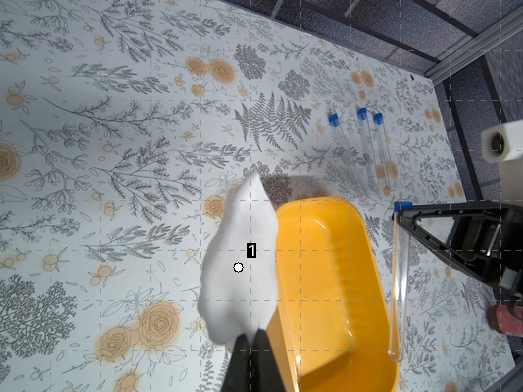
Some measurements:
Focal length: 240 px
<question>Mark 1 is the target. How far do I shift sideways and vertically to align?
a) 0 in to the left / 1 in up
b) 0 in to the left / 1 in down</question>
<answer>a)</answer>
